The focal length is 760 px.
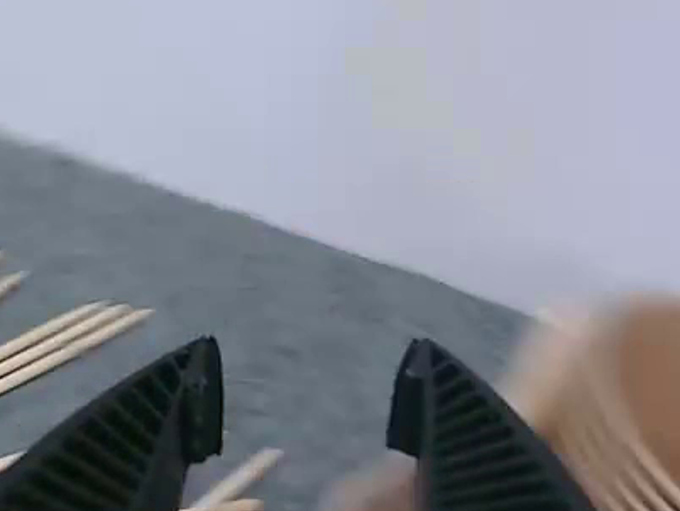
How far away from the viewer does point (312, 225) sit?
1.536 feet

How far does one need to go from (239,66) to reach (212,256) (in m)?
0.105

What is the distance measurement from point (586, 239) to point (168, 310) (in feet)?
0.796

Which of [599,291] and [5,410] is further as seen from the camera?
[599,291]

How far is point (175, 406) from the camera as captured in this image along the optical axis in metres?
0.108

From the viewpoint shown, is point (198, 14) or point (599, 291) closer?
point (198, 14)

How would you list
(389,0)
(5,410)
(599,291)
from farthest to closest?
1. (599,291)
2. (389,0)
3. (5,410)

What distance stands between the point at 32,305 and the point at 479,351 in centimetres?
23.7

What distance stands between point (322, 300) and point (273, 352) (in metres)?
0.051

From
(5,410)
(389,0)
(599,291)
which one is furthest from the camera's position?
(599,291)

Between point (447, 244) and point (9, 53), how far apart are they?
0.906 feet

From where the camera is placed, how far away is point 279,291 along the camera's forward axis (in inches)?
16.35

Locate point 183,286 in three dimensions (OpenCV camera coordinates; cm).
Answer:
(-8.2, 1.6, 39.5)

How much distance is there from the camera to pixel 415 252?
476 mm

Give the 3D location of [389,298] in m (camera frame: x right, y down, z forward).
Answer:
(0.028, 0.024, 0.439)

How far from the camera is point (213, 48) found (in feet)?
1.298

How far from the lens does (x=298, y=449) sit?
1.145 ft

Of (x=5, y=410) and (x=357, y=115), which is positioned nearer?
(x=5, y=410)

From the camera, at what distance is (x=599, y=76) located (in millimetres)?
386

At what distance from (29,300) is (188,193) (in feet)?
0.421

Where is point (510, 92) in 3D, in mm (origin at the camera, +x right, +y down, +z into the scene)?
(87, -84, 396)

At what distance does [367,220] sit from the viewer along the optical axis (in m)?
0.463

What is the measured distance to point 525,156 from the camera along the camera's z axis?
0.421m
